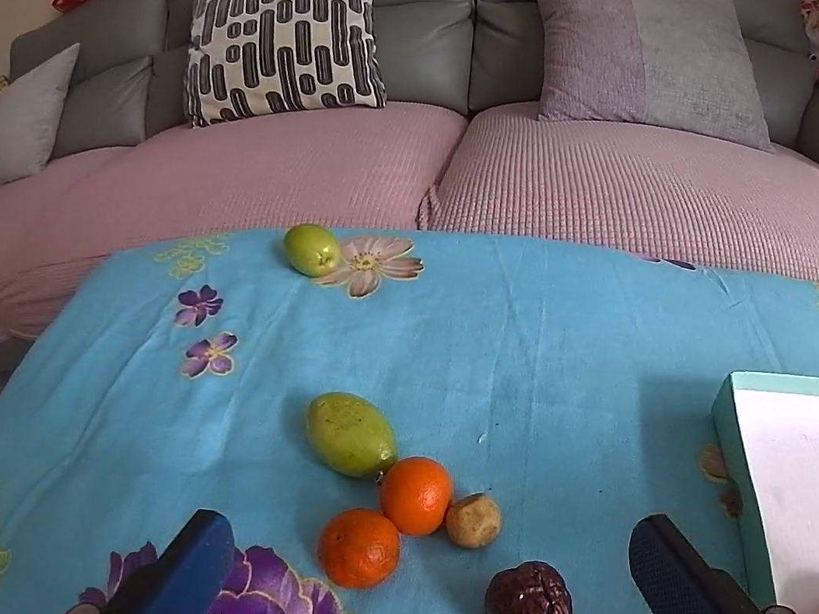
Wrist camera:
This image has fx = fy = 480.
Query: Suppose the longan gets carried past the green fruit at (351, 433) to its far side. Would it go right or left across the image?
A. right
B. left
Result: B
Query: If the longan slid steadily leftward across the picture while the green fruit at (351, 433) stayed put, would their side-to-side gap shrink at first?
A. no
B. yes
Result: B
